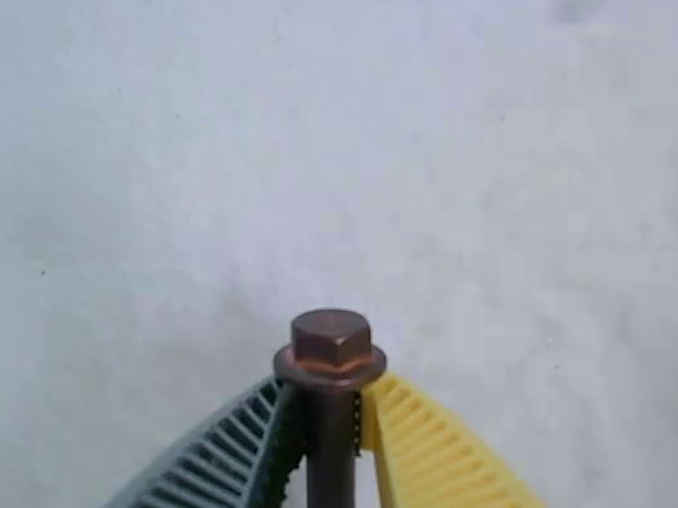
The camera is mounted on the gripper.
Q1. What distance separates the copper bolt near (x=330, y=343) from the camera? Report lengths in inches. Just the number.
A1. 4.6

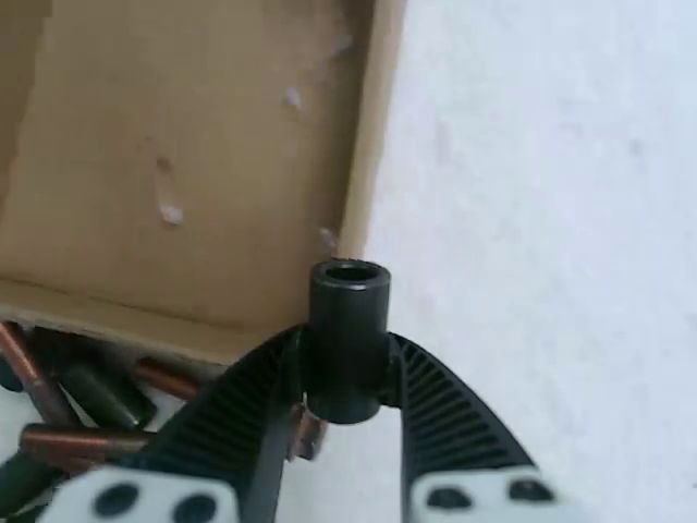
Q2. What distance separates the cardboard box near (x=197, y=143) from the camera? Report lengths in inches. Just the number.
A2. 7.2

